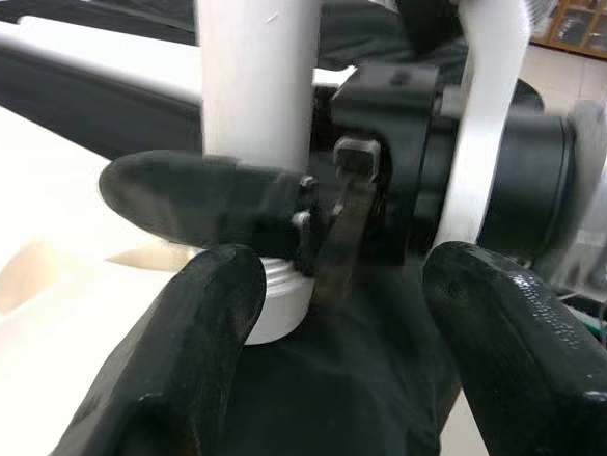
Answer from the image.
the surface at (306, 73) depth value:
12 cm.
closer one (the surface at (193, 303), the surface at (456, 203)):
The surface at (193, 303).
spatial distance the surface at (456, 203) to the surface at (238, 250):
6 cm.
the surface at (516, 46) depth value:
10 cm.
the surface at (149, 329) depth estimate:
6 cm.
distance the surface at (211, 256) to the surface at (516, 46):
8 cm.
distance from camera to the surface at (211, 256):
8 cm.
